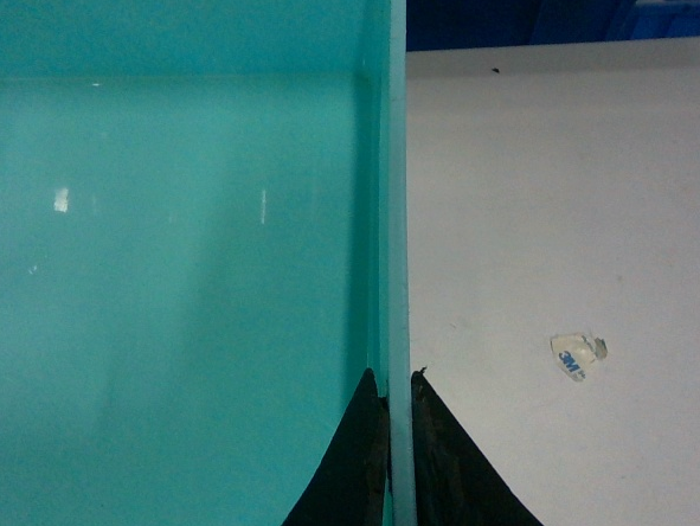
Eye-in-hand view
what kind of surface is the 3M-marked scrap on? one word Tabletop
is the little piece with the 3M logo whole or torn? Torn
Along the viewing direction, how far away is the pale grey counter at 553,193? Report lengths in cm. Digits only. 32
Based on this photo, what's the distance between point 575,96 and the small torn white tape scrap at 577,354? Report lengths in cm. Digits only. 21
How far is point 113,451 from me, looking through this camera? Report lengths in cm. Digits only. 18
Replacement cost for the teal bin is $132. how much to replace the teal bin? Replacing the teal bin costs $132.
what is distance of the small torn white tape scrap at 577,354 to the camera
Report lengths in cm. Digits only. 26
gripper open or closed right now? Nearly closed, around the teal edge
